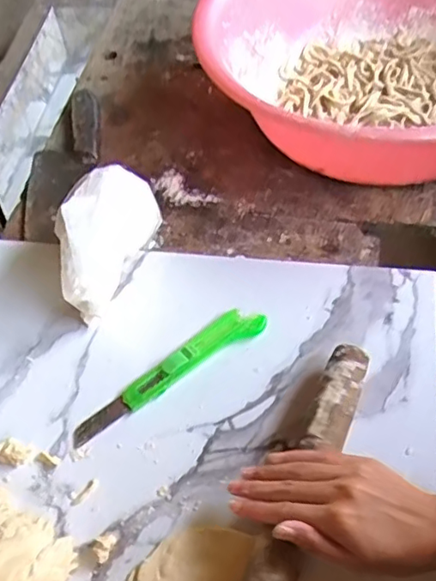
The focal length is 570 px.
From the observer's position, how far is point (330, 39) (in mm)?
794

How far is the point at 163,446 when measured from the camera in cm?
46.7

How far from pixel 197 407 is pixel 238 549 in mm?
126

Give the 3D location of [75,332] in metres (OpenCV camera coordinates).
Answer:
(-0.132, 0.041, 0.550)

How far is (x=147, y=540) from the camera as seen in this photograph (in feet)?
1.38

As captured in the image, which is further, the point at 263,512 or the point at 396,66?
the point at 396,66

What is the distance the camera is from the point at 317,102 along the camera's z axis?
719mm

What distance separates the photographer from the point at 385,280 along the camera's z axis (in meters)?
0.55

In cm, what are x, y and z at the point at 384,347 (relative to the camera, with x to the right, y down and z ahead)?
(14.9, 5.1, 49.8)

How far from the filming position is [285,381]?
49.3 cm

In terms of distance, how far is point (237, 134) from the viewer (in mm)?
722

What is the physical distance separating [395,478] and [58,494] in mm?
263

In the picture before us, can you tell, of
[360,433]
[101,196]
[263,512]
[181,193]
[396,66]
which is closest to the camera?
[263,512]

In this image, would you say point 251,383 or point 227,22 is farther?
point 227,22

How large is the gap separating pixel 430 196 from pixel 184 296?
28.9 cm

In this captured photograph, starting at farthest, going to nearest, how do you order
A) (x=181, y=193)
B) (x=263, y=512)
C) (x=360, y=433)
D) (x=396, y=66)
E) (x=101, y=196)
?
(x=396, y=66)
(x=181, y=193)
(x=101, y=196)
(x=360, y=433)
(x=263, y=512)

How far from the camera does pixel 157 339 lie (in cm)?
53.8

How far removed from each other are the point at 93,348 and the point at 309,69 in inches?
18.26

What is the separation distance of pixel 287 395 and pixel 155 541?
0.523 ft

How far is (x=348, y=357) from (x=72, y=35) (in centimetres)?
221.9

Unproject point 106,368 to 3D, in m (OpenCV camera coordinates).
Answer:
(-0.099, 0.072, 0.524)

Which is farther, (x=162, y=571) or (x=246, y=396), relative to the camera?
(x=246, y=396)

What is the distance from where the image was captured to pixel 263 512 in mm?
380
